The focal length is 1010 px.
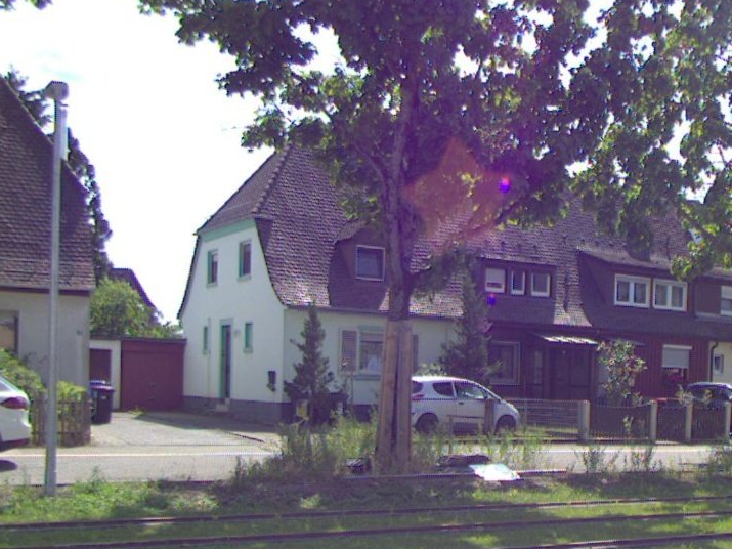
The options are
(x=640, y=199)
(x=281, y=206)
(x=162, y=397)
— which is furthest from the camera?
(x=162, y=397)

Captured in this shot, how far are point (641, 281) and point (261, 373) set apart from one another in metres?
15.2

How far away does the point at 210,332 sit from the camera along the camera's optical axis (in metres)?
34.5

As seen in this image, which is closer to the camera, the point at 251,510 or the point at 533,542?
the point at 533,542

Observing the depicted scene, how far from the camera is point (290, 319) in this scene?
29.7 meters

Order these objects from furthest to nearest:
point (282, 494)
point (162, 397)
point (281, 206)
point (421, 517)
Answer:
point (162, 397)
point (281, 206)
point (282, 494)
point (421, 517)

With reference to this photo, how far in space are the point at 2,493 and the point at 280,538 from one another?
13.2ft

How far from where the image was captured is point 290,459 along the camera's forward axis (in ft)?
48.8

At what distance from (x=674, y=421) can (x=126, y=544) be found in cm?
2257

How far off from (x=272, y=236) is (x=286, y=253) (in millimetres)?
672

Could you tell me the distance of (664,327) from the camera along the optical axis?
36.0 meters

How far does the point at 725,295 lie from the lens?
3934 centimetres

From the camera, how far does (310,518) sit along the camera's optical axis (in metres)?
11.2

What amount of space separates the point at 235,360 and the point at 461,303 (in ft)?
24.4

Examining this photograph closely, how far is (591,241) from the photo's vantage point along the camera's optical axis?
1507 inches

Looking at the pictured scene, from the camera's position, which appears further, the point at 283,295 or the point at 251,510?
the point at 283,295

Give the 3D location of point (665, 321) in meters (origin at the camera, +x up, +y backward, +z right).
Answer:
(-1.59, -36.54, 11.11)

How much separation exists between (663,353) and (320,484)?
83.9ft

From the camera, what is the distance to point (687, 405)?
1134 inches

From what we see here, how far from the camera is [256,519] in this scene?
10965mm

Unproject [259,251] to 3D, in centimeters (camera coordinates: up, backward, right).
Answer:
(60, -3064, -306)

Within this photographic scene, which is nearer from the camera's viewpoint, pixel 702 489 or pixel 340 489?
pixel 340 489

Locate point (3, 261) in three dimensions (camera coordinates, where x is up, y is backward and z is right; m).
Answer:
(0.22, -26.76, -9.01)
